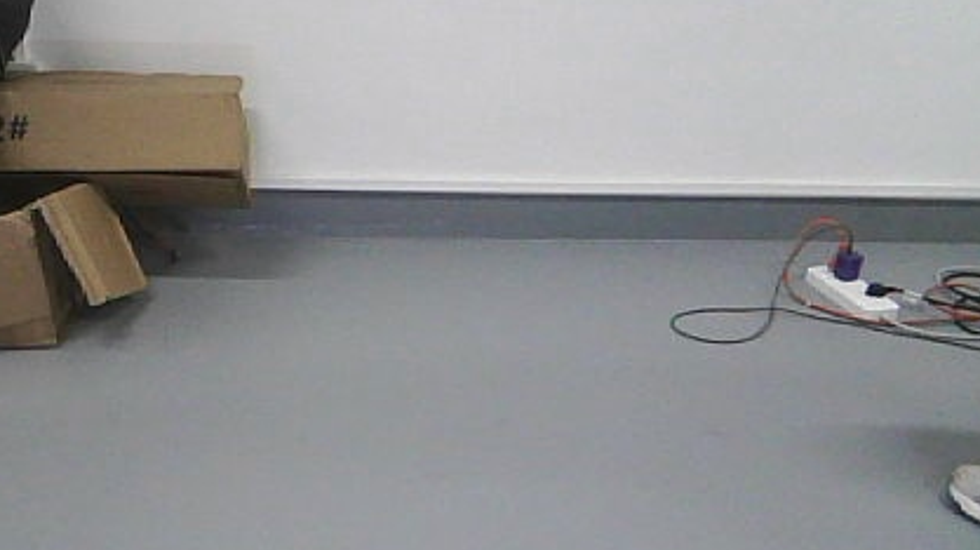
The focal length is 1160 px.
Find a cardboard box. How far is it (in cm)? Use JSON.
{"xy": [163, 139], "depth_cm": 221.5}
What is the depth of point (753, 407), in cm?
200.5
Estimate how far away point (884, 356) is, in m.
2.175
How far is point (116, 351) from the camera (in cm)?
213.8
